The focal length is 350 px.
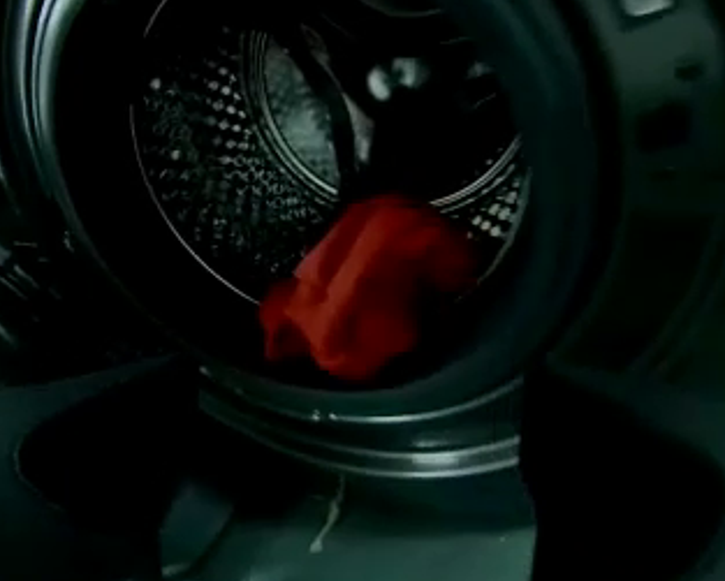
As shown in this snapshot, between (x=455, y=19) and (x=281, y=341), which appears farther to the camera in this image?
(x=281, y=341)

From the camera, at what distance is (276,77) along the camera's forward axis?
20.64 inches

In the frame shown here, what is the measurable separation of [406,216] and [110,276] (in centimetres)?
25.7

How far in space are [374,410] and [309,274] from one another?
117 millimetres

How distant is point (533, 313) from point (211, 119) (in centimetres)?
52.3

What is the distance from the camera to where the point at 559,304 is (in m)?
0.160

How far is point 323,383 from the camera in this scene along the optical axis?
11.43 inches

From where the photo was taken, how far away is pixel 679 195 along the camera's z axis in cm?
10.4

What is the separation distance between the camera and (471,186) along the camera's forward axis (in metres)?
0.572

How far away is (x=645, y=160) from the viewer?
0.100m

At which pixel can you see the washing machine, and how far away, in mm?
(647, 75), 80 mm

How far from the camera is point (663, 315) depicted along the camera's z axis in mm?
146

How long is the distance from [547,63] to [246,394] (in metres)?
0.342

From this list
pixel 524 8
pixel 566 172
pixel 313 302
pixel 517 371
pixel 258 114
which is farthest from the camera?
pixel 258 114

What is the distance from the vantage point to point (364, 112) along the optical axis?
21.20 inches

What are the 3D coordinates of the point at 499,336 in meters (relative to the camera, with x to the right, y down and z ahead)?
(0.075, 0.028, 0.191)

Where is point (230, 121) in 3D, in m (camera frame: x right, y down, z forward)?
(-0.224, -0.271, 0.512)

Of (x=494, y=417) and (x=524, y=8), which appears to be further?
(x=494, y=417)
